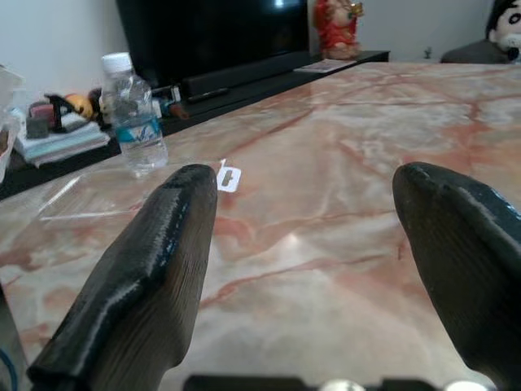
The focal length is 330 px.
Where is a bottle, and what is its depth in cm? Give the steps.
Position in the image: (127, 94)
Edge pixels: (112, 54), (153, 169)
Apparent size = √((153 - 112)² + (169 - 54)²) = 122 px
Physical size ≈ 13.3 cm
Distance = focal length × physical size / apparent size = 330 × 13.3 / 122 = 36.0 cm
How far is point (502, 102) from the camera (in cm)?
46.2
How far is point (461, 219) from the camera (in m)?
0.065
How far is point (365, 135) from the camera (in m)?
0.420
